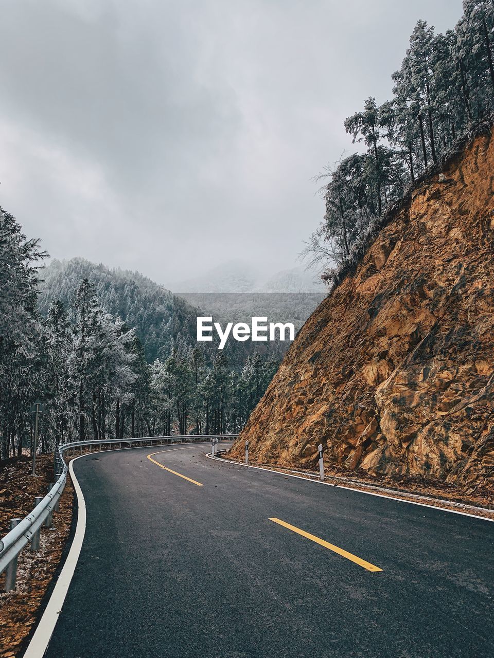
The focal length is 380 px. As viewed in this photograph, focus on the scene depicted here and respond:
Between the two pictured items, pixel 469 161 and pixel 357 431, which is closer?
pixel 357 431

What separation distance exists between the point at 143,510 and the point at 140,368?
4282 centimetres

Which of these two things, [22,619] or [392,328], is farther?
[392,328]

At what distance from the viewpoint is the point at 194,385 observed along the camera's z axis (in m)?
66.5

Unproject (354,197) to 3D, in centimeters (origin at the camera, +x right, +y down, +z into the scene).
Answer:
(729, -897, 2588)

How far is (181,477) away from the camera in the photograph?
13.1 meters

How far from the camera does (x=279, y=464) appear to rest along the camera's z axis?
16.9 m

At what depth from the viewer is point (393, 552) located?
5.04m

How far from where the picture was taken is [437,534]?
5.85 metres

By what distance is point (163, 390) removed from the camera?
5941 cm

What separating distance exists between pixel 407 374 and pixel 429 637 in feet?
35.3

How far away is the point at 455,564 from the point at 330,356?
14035 mm

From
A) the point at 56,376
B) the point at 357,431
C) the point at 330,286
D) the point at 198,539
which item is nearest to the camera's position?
the point at 198,539

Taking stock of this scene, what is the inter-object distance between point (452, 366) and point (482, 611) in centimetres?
967

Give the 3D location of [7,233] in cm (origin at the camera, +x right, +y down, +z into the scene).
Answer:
(-1008, -405, 1606)

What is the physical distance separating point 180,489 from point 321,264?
775 inches

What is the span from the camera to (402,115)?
21.5 metres

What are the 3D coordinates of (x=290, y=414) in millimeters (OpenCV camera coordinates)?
(2123, 4184, 18594)

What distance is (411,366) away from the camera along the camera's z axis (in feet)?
43.0

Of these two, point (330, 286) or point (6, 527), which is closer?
point (6, 527)

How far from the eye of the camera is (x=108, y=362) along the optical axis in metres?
34.1

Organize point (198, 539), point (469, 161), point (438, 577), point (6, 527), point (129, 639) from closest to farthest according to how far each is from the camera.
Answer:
point (129, 639) → point (438, 577) → point (198, 539) → point (6, 527) → point (469, 161)

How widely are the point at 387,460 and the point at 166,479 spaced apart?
7094mm
